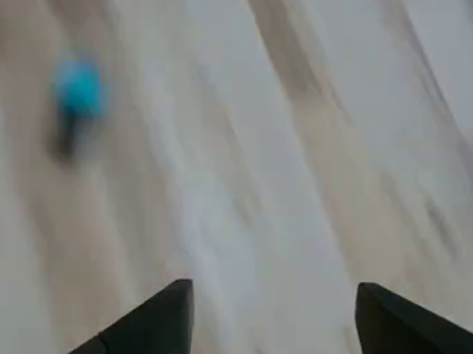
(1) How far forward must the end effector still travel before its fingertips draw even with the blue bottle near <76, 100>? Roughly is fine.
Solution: Looks like 16cm.
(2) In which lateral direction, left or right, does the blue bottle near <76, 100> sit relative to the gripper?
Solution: The blue bottle near <76, 100>? left.
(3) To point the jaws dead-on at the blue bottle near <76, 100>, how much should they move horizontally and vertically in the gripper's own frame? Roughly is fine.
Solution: It's 10cm to the left and 3cm up in the gripper's frame.
